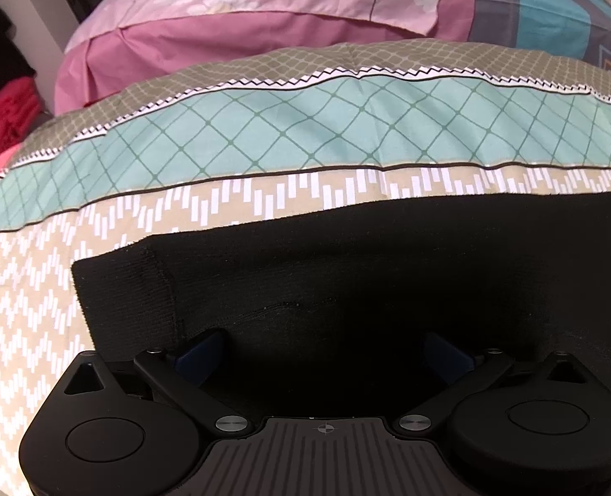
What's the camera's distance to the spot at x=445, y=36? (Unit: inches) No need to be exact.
20 inches
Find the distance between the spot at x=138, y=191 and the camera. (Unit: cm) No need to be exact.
19 centimetres
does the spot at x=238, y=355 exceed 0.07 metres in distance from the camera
Yes
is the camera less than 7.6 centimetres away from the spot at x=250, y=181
No
